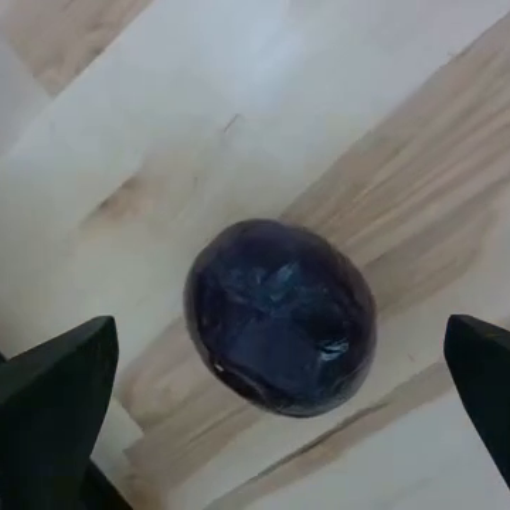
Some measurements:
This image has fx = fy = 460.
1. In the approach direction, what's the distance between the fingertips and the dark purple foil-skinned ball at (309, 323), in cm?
About 4.1 cm, forward only.
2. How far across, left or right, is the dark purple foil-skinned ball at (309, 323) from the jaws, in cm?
I'd say 1.3 cm to the right.
